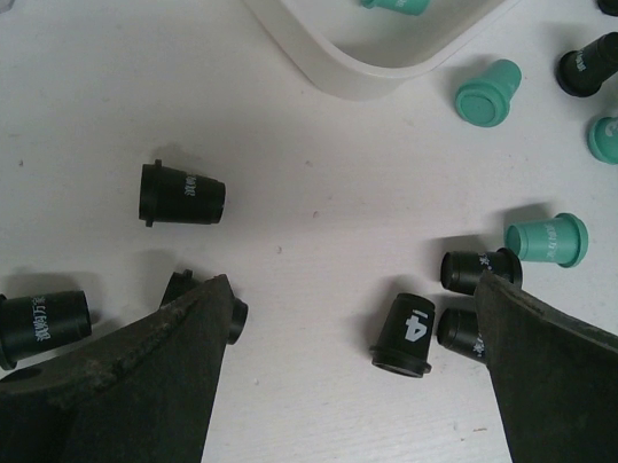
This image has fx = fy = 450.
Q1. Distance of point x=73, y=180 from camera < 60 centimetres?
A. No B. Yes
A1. B

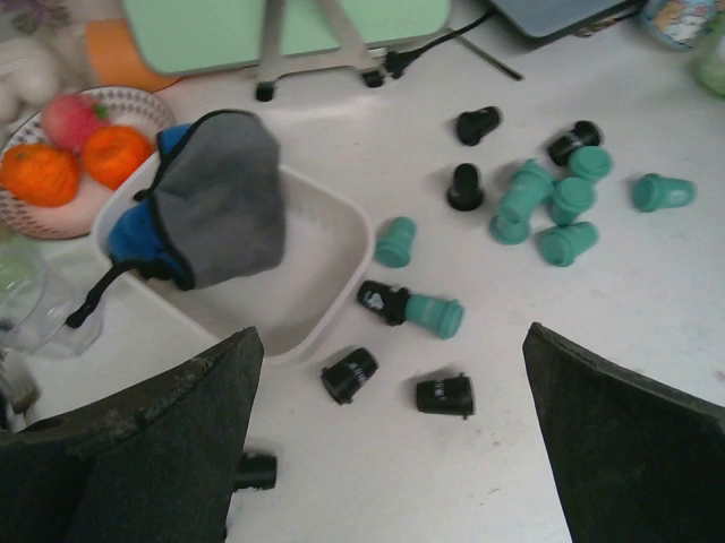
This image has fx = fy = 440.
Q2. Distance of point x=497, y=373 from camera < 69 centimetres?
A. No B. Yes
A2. B

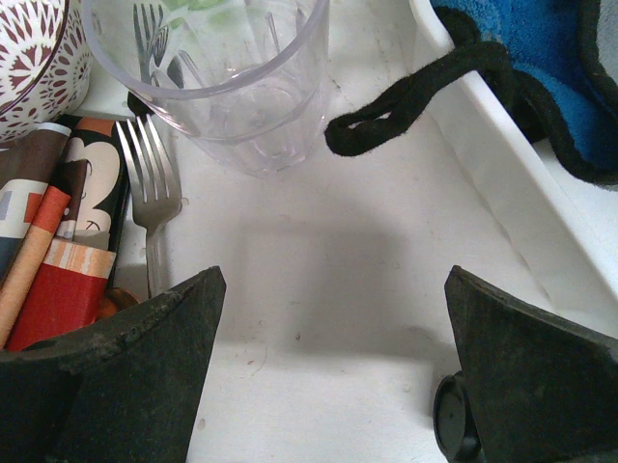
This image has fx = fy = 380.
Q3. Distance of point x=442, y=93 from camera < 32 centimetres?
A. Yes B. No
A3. A

